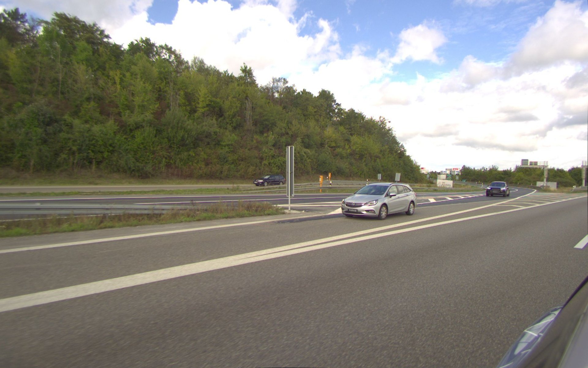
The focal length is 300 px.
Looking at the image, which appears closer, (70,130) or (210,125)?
(70,130)

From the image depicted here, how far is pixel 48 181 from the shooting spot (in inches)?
1112

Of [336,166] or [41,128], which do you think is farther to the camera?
[336,166]

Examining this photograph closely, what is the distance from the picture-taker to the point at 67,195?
19.8 m

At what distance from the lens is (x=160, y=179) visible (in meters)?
36.2

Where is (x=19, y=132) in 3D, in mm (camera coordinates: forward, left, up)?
(28547, 25442, 4376)

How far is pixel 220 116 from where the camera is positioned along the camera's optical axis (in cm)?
5756

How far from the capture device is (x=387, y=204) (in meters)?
12.3

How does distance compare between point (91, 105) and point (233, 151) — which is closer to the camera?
point (91, 105)

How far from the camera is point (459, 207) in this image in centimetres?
1813

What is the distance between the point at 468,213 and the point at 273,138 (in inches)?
1674

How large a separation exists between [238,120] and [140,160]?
21.5 meters

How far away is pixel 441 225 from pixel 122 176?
1297 inches

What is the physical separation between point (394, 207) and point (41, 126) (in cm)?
3426

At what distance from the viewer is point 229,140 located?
47.6 m

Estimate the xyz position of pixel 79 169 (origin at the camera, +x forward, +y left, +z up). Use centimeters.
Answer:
(3119, 2164, 113)

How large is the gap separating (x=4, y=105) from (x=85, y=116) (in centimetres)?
696

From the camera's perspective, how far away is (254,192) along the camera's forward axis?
2889 cm

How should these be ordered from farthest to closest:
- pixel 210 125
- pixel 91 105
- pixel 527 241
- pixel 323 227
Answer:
1. pixel 210 125
2. pixel 91 105
3. pixel 323 227
4. pixel 527 241

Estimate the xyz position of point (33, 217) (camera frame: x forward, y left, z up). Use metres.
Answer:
(9.98, 8.44, -1.16)

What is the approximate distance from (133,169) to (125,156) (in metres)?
2.05

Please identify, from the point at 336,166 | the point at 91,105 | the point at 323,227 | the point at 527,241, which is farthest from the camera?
the point at 336,166

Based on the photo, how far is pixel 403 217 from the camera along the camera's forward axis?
12770 millimetres
